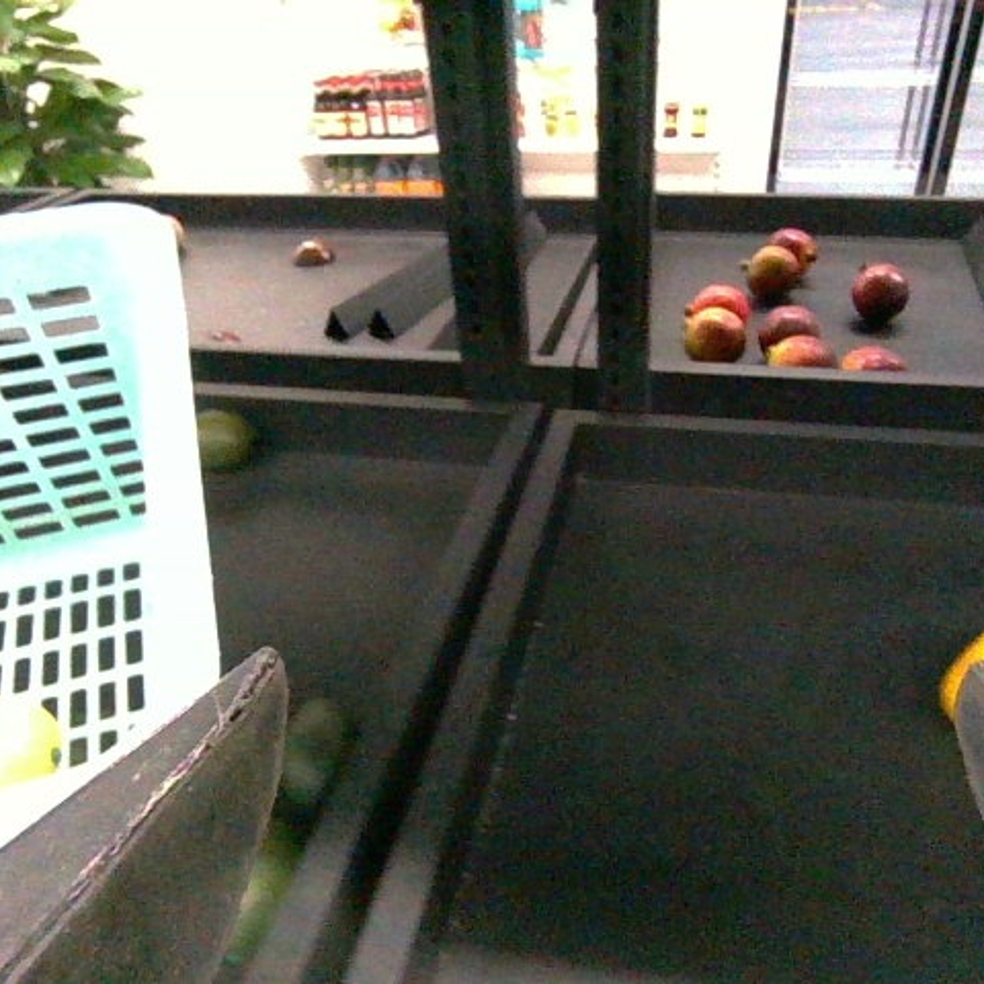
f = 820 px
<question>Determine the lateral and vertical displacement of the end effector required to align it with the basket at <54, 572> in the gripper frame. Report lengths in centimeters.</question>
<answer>left 28.5 centimeters; down 18.8 centimeters</answer>
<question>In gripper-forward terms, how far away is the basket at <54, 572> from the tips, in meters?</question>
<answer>0.291 meters</answer>
